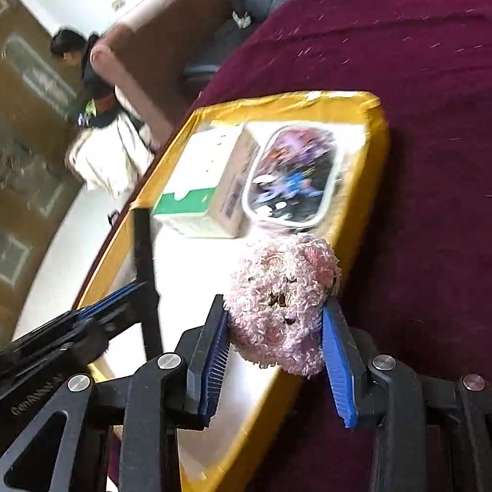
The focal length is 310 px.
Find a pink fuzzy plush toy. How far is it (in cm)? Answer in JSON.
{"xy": [284, 279], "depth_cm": 11.3}
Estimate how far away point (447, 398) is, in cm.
6.2
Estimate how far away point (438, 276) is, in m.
0.176
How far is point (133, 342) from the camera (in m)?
0.258
